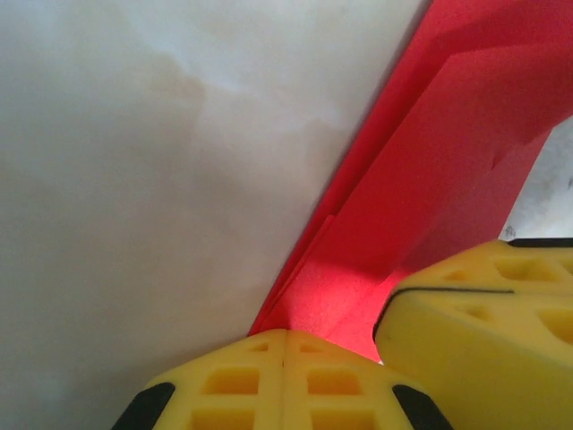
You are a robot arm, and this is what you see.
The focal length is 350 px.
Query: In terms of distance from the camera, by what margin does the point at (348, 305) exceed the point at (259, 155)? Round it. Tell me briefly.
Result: Roughly 0.03 m farther from the camera.
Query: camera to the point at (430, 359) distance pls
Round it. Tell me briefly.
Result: 0.06 m.
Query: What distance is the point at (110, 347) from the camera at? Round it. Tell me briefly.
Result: 0.07 m.
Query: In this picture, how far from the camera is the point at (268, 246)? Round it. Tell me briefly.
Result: Maybe 0.08 m.
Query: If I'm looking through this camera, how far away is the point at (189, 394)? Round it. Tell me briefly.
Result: Maybe 0.06 m.
